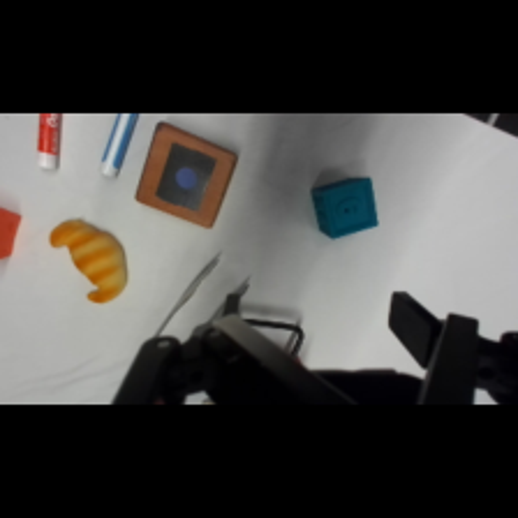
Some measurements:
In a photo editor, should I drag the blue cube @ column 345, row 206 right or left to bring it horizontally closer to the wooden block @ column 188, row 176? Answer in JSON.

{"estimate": "left"}

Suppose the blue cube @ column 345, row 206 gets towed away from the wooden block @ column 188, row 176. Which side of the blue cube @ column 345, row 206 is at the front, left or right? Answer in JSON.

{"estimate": "right"}

